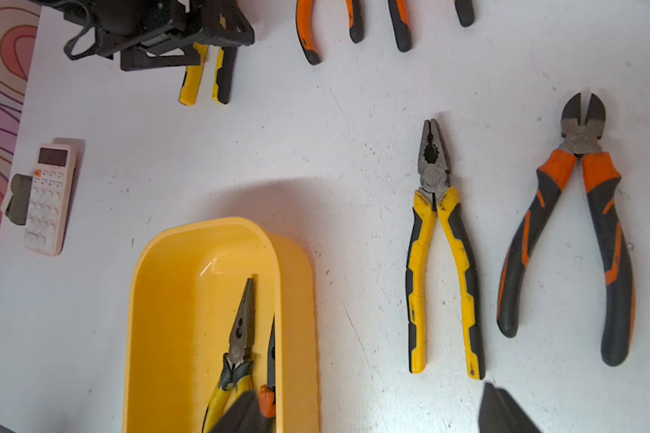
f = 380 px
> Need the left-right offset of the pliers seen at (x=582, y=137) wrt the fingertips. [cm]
It comes to 13 cm to the right.
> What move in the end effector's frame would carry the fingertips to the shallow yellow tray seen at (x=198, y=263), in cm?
Move 18 cm to the left, 14 cm down and 25 cm forward.
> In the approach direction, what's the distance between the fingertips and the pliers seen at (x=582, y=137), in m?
I'd say 0.18 m.
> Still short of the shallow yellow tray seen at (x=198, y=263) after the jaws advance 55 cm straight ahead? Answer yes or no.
No
